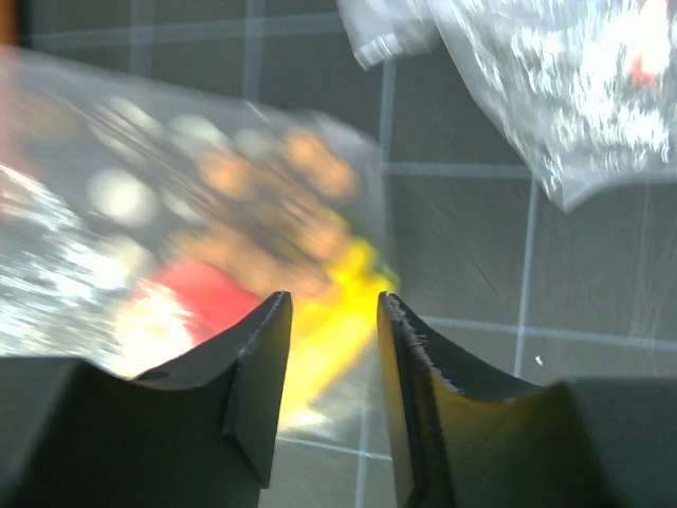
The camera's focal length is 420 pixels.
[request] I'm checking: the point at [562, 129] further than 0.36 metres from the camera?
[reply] no
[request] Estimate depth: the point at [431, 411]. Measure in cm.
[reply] approx. 6.4 centimetres
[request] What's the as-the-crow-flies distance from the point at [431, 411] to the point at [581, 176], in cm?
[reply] approx. 25.2 centimetres
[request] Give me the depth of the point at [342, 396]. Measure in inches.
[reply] approx. 12.5 inches
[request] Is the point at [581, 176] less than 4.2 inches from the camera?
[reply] no
